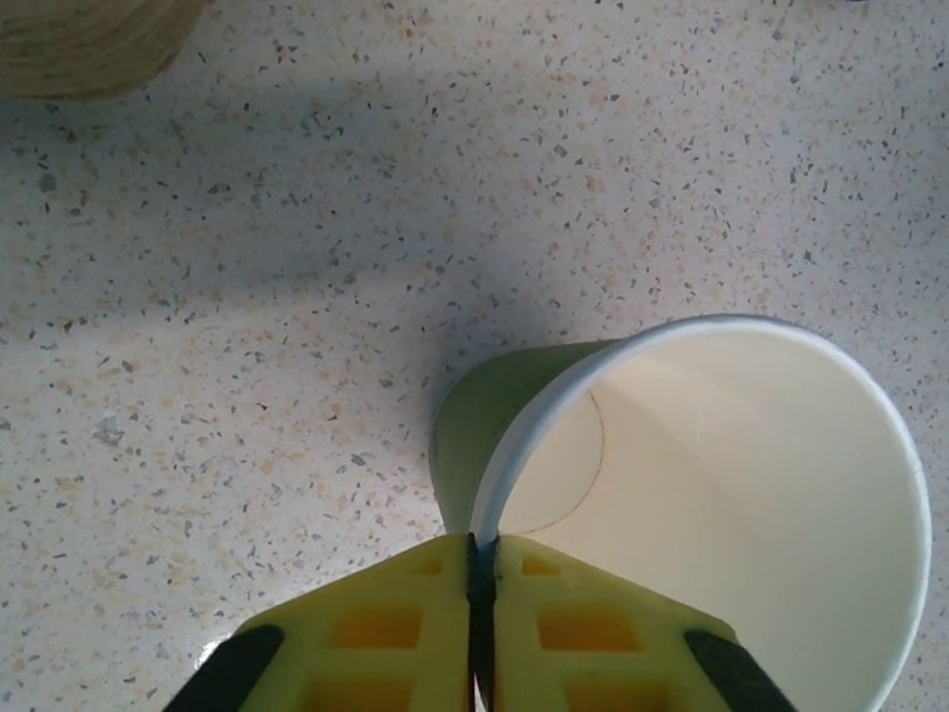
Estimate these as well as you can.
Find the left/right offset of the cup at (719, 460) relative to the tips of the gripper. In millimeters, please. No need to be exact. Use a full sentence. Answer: Relative to the jaws, the side-to-side position of the cup at (719, 460) is 61mm right.
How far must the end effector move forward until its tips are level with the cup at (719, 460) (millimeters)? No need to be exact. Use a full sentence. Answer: In the pointing direction, the distance still to close between the jaws and the cup at (719, 460) is 53mm.
